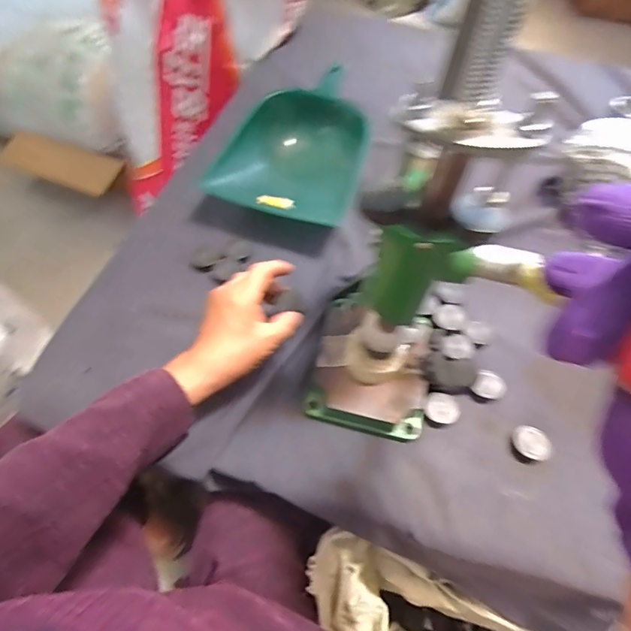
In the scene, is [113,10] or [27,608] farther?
[113,10]

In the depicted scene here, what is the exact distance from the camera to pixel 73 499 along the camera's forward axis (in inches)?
12.54

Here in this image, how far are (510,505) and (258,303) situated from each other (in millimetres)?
301

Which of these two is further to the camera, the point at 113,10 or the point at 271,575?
the point at 113,10

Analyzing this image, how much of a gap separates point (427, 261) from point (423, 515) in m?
0.234

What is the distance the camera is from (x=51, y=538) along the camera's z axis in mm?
315

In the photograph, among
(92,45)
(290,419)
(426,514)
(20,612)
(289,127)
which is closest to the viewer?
(20,612)

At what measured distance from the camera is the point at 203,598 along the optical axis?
368mm

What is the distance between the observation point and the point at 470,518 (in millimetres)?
371

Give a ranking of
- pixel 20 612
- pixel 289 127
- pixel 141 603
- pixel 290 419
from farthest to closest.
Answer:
pixel 289 127
pixel 290 419
pixel 141 603
pixel 20 612

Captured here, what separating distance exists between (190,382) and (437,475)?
0.242 m

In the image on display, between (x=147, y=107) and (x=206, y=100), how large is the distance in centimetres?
14.1

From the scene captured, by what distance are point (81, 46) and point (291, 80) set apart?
0.668 m

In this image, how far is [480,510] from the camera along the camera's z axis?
37.3 cm

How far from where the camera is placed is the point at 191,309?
50.7 cm

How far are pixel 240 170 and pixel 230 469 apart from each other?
1.247 feet

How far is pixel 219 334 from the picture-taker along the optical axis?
381mm

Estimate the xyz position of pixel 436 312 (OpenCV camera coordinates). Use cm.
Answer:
(14.0, -0.3, 48.3)

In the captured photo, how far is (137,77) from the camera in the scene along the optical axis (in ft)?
2.713

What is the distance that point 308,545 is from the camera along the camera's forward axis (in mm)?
421

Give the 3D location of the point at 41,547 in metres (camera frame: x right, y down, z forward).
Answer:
(-0.203, 0.172, 0.311)

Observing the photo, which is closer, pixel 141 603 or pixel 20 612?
pixel 20 612

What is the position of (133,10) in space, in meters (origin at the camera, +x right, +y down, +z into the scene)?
(-0.323, -0.541, 0.743)
